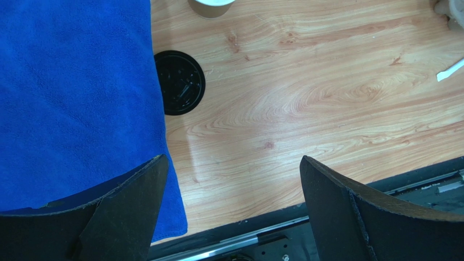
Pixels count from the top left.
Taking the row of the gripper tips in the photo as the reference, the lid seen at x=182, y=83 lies above it.
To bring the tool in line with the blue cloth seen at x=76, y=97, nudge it left.
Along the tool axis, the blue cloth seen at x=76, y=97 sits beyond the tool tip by 95 millimetres.
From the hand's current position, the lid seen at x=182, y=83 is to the left.
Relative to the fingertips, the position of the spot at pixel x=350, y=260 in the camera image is lower.
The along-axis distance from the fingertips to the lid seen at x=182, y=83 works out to 194 millimetres.
